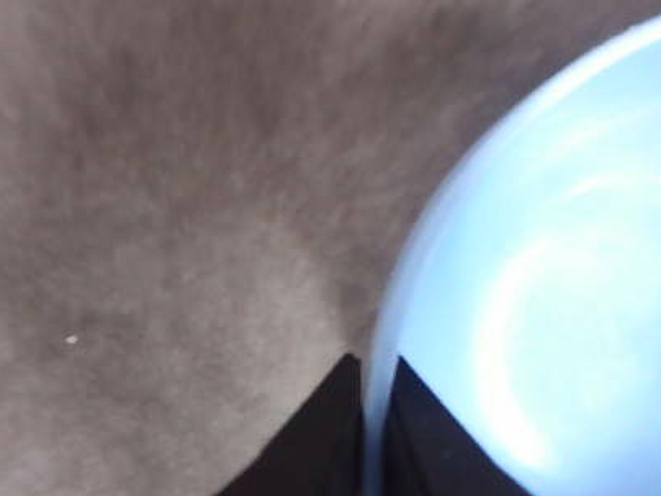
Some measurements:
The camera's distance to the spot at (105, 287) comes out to 16.2 cm.
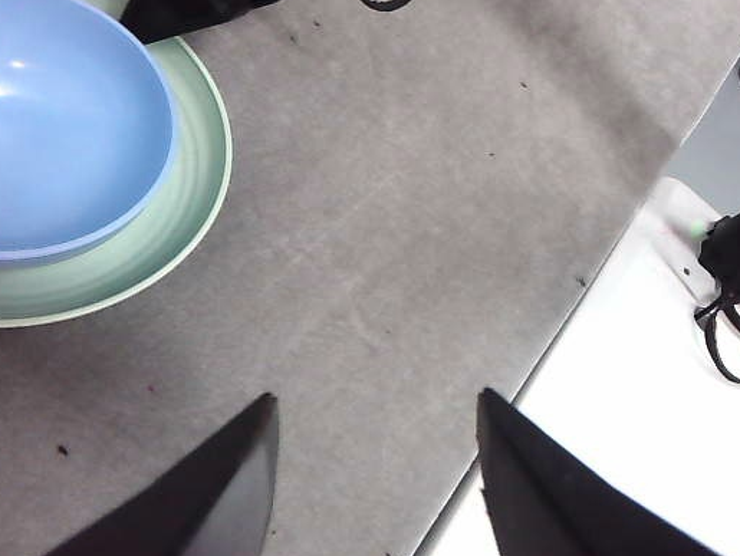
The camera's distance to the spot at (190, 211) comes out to 32.0 cm.
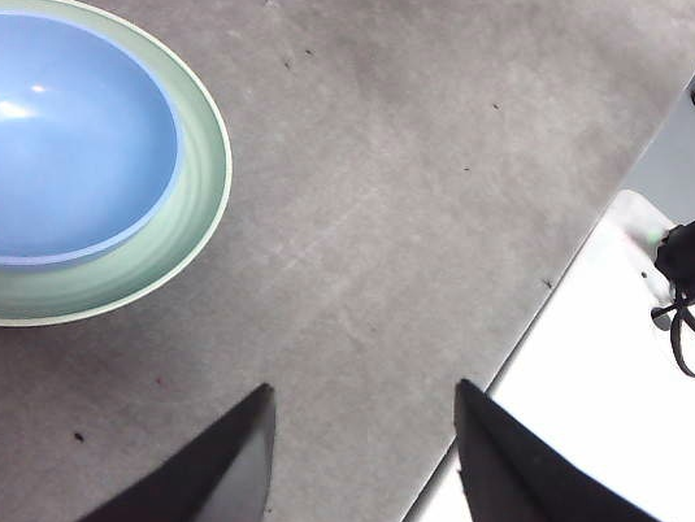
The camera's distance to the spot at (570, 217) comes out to 47.1 cm.
